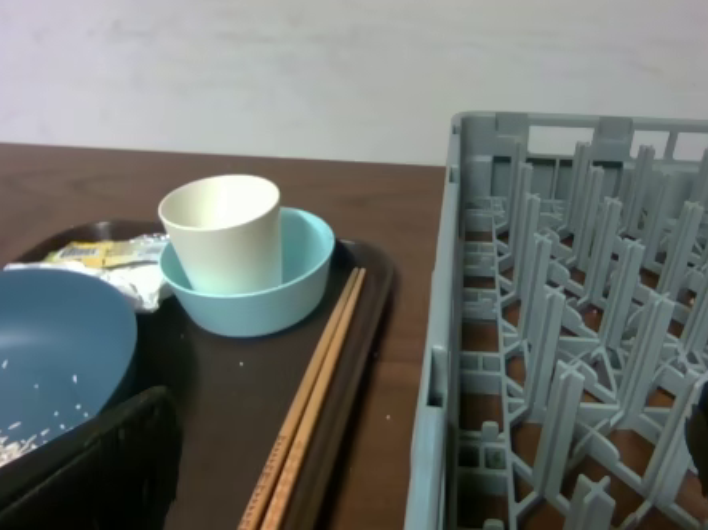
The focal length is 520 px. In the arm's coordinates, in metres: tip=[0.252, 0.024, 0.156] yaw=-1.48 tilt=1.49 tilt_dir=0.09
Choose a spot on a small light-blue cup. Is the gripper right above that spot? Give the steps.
Small light-blue cup: pixel (245, 315)
Where the gripper would land: below the picture
Error right in the picture ~ -0.119 m
Error up in the picture ~ 0.202 m
Picture right, in the arm's axes = (cos(yaw), sin(yaw)) = (cos(-1.48), sin(-1.48)) = (0.091, -0.996)
Picture up, in the arm's axes = (-sin(yaw), cos(yaw)) = (0.996, 0.091)
Move = error right * picture right + error up * picture up = -0.119 * (0.091, -0.996) + 0.202 * (0.996, 0.091) = (0.190, 0.137) m
Goal = tip + move = (0.252, 0.024) + (0.190, 0.137) = (0.442, 0.161) m
Length of the move = sqrt(0.190**2 + 0.137**2) = 0.234 m
Lined up (within 0.02 m)? 0.234 >= 0.02, so no
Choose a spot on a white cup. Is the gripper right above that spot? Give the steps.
White cup: pixel (219, 211)
Where the gripper would land: below the picture
Error right in the picture ~ -0.146 m
Error up in the picture ~ 0.257 m
Picture right, in the arm's axes = (cos(yaw), sin(yaw)) = (cos(-1.48), sin(-1.48)) = (0.091, -0.996)
Picture up, in the arm's axes = (-sin(yaw), cos(yaw)) = (0.996, 0.091)
Move = error right * picture right + error up * picture up = -0.146 * (0.091, -0.996) + 0.257 * (0.996, 0.091) = (0.243, 0.169) m
Goal = tip + move = (0.252, 0.024) + (0.243, 0.169) = (0.495, 0.193) m
Length of the move = sqrt(0.243**2 + 0.169**2) = 0.296 m
Lined up (within 0.02 m)? 0.296 >= 0.02, so no
